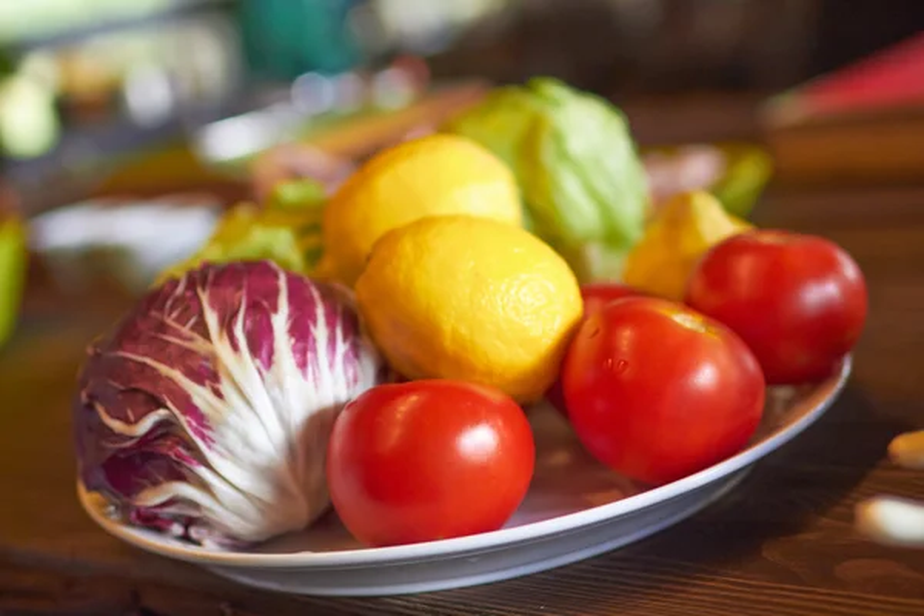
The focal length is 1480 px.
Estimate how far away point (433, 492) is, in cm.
51.4
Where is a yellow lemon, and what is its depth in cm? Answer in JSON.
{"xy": [470, 304], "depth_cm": 55.2}
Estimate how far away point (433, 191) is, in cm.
61.7
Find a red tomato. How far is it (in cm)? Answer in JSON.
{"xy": [428, 462], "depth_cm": 51.4}
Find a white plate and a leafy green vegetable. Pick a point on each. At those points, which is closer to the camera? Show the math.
White plate: at (522, 542), depth ≈ 51.7 cm
Leafy green vegetable: at (567, 168), depth ≈ 70.1 cm
Compare the depths: 51.7 < 70.1
Closer to the camera: white plate
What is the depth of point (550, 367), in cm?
56.5
